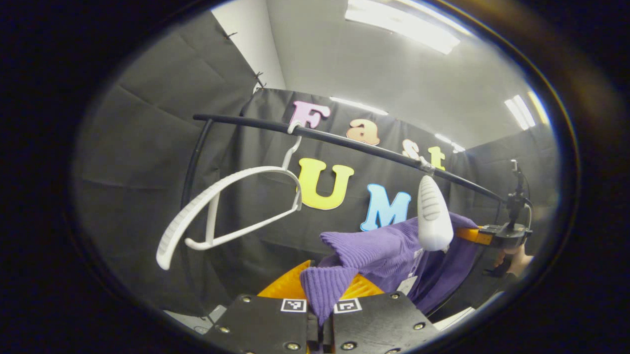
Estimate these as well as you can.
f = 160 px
In this image, the depth of the black rail at 344,142 is roughly 28.3 centimetres.
The estimated distance from the spot at 420,144 to the black rail at 344,142 is 117.7 centimetres.
Looking through the camera, the spot at 364,102 is about 241.6 centimetres away.
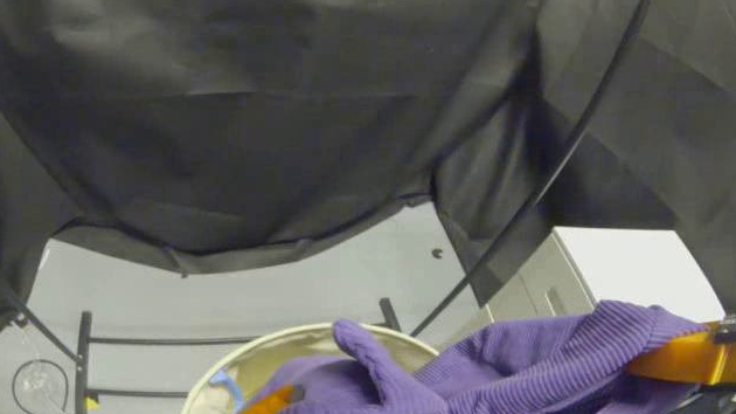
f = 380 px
In this image, the depth of the spot at 599,142 is roughly 95.6 centimetres.
The estimated distance from the spot at 110,68 to the spot at 547,212 is 132.4 centimetres.
Looking through the camera, the spot at 185,228 is about 86.0 centimetres away.
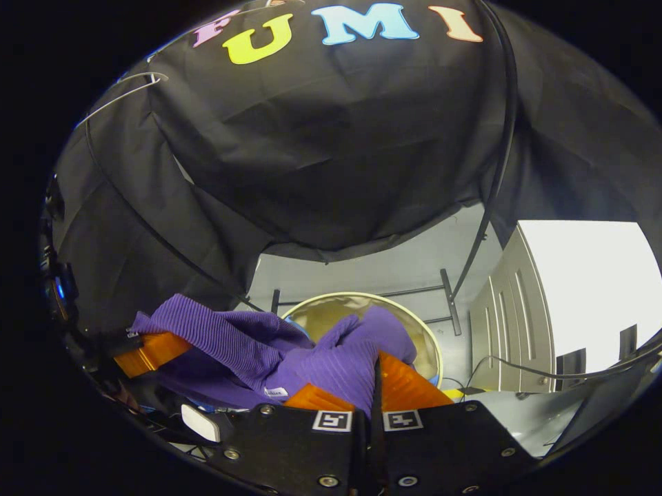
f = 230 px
In this image, the depth of the spot at 349,286 is roughly 103.4 centimetres.
The estimated distance from the spot at 395,169 to the spot at 395,280 is 55.8 centimetres.
Looking through the camera, the spot at 480,354 is about 52.0 centimetres away.
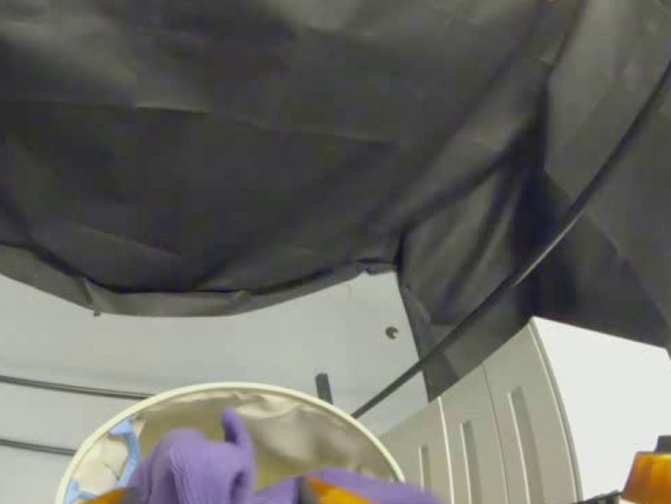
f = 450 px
In this image, the depth of the spot at 146,39 is roughly 61.2 centimetres.
The estimated distance from the spot at 158,239 to the spot at 177,129 is 26.5 centimetres.
Looking through the camera, the spot at 260,245 is about 88.3 centimetres away.
